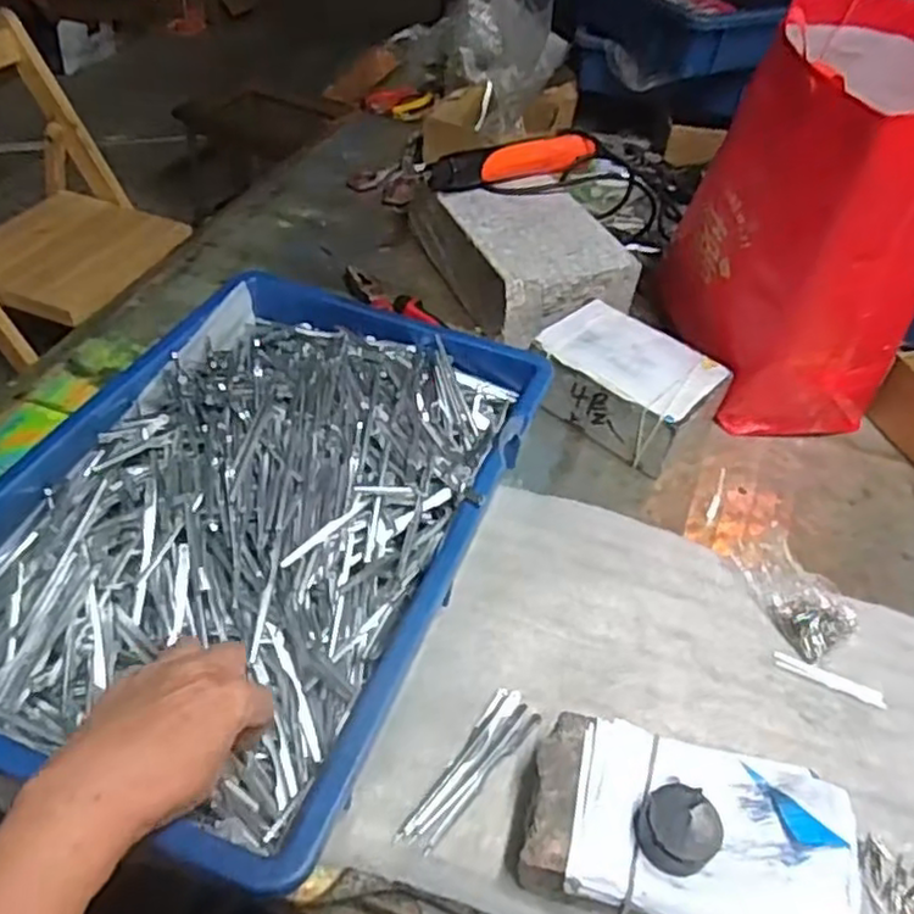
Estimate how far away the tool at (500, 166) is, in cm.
79.6
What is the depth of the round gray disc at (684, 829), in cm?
40.4
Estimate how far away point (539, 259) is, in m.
0.781
